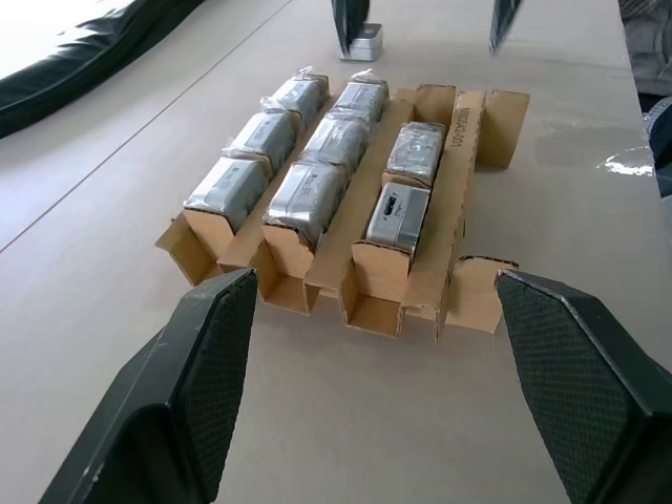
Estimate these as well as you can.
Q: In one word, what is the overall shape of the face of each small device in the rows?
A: Rectangular
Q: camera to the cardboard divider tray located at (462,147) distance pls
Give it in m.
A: Somewhere near 0.233 m.
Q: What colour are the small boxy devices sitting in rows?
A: The devices are silver.
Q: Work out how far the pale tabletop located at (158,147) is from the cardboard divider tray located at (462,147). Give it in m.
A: They're about 0.236 m apart.
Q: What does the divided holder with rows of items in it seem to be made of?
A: Corrugated cardboard
